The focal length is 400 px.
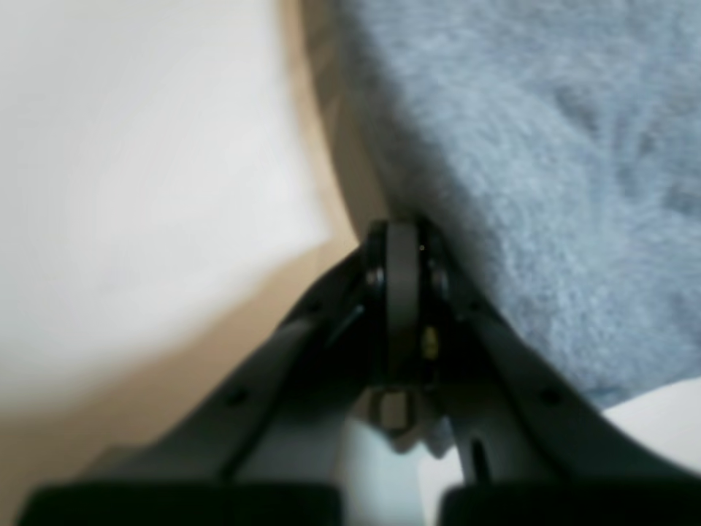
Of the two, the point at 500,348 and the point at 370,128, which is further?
the point at 370,128

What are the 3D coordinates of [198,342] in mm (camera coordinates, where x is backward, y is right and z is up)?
(-119, -43, -23)

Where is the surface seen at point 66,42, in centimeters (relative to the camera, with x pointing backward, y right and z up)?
(-12.4, -8.1, 6.3)

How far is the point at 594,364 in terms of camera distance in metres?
0.129

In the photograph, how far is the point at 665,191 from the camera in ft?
0.454

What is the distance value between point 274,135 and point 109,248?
0.186 ft

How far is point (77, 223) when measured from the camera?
4.69 inches

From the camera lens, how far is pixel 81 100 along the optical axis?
0.403ft

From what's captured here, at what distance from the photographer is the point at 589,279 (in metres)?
0.131

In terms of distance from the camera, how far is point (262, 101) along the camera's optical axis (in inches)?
5.03

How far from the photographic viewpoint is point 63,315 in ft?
0.384

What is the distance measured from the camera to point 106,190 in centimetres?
12.1

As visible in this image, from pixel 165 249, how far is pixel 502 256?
98 millimetres

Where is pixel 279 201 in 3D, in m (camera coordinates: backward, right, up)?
(-0.125, -0.021, 0.019)

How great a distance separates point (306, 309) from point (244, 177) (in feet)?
0.178

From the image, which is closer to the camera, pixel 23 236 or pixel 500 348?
pixel 500 348

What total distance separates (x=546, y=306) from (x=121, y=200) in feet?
0.435

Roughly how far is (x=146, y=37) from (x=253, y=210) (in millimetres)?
60

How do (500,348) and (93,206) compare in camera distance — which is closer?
(500,348)

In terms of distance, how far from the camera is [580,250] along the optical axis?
0.432ft

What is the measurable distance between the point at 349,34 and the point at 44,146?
0.307 feet
